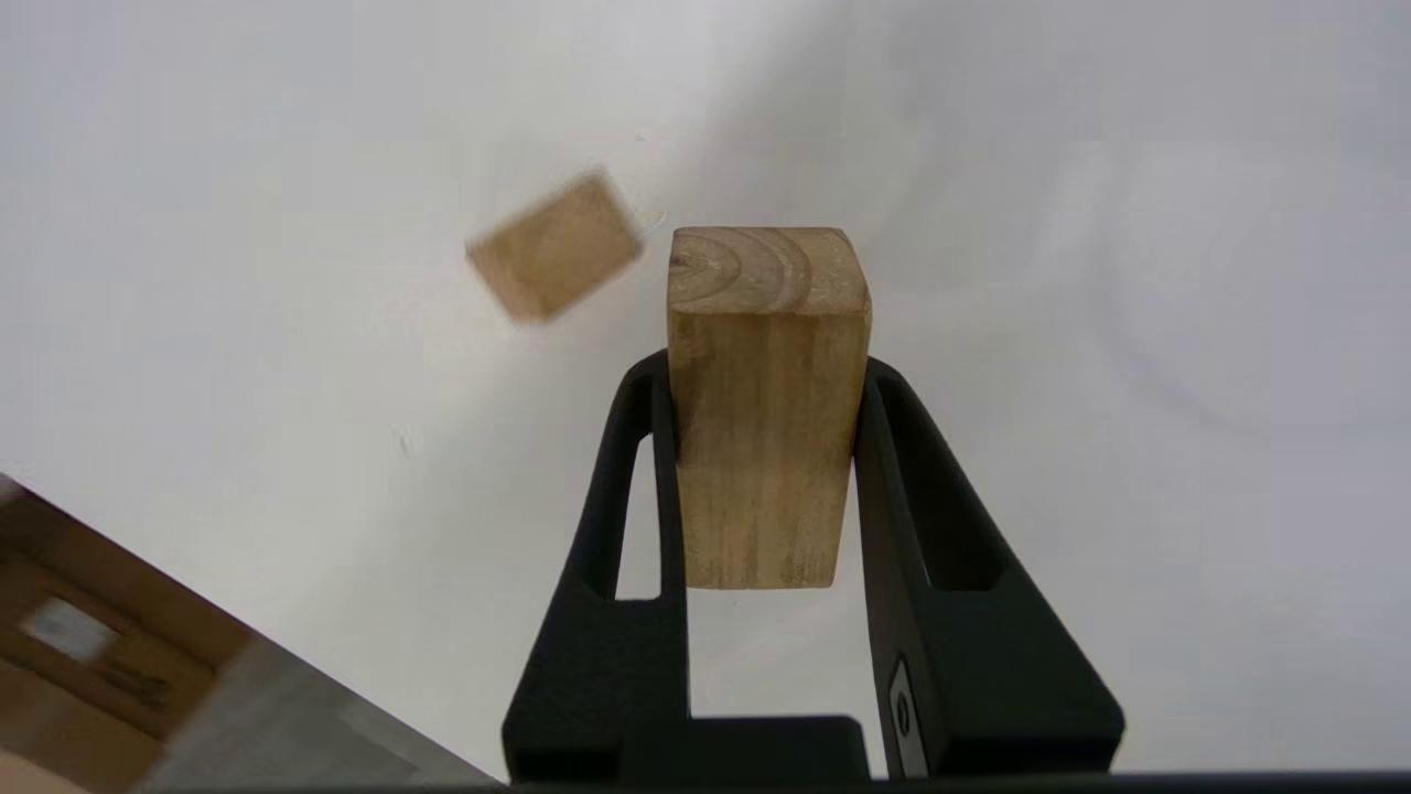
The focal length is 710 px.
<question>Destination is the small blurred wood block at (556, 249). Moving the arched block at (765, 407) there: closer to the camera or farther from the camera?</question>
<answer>farther</answer>
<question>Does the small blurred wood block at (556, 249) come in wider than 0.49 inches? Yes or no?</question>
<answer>Yes</answer>
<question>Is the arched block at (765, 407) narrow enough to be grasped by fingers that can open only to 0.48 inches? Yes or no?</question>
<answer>No</answer>
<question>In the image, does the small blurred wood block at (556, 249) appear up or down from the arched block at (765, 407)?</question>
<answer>up</answer>
